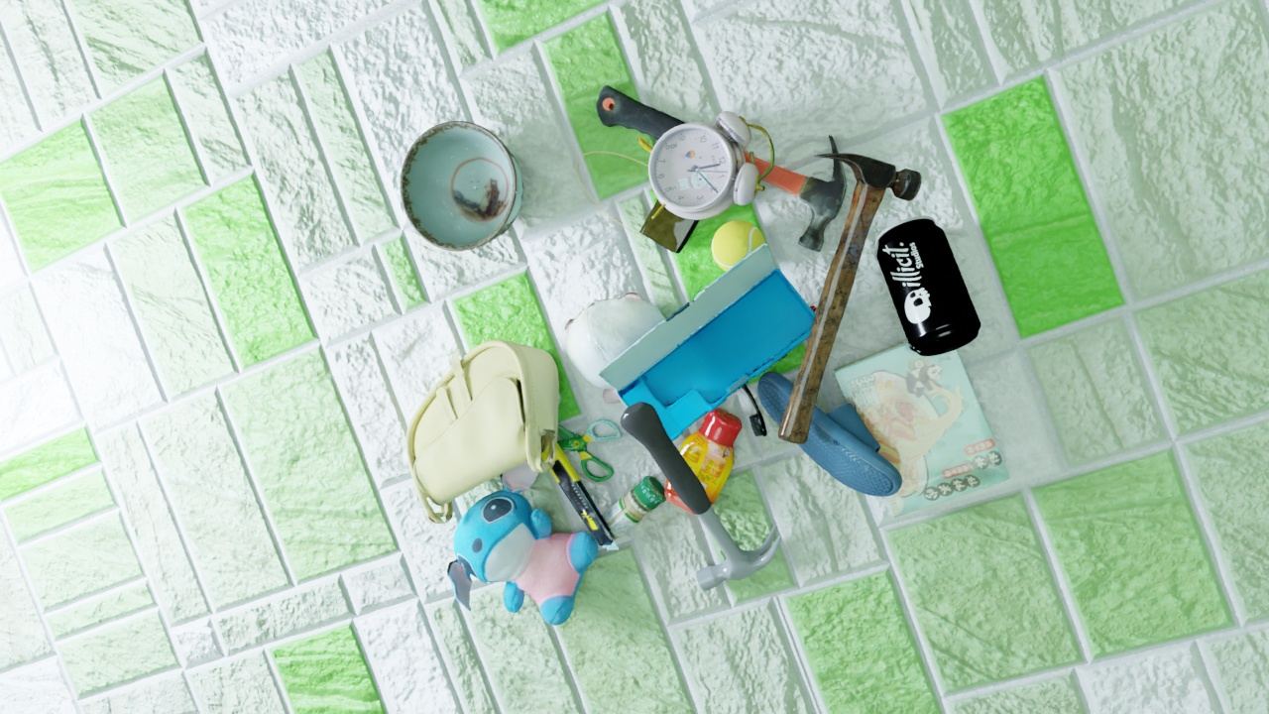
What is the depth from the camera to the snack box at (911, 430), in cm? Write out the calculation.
Edge pixels: (896, 346), (950, 498)
Actual size parallel to the image plane ≈ 19.4 cm
Size in pixels = √((950 - 896)² + (498 - 346)²) = 161 px
Focal length ≈ 910 px
Distance from the camera = focal length · actual size / size in pixels = 910 · 19.4 / 161 = 109.7 cm
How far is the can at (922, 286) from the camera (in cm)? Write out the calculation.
Edge pixels: (902, 222), (952, 351)
Actual size parallel to the image plane ≈ 15.7 cm
Size in pixels = √((952 - 902)² + (351 - 222)²) = 138 px
Distance from the camera = focal length · actual size / size in pixels = 910 · 15.7 / 138 = 103.5 cm
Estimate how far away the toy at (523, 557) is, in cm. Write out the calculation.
Edge pixels: (454, 534), (577, 590)
Actual size parallel to the image plane ≈ 18.1 cm
Size in pixels = √((577 - 454)² + (590 - 534)²) = 135 px
Distance from the camera = focal length · actual size / size in pixels = 910 · 18.1 / 135 = 122.0 cm
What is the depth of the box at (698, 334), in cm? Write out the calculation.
Edge pixels: (627, 406), (790, 283)
Actual size parallel to the image plane ≈ 23.5 cm
Size in pixels = √((790 - 627)² + (406 - 283)²) = 204 px
Distance from the camera = focal length · actual size / size in pixels = 910 · 23.5 / 204 = 104.8 cm
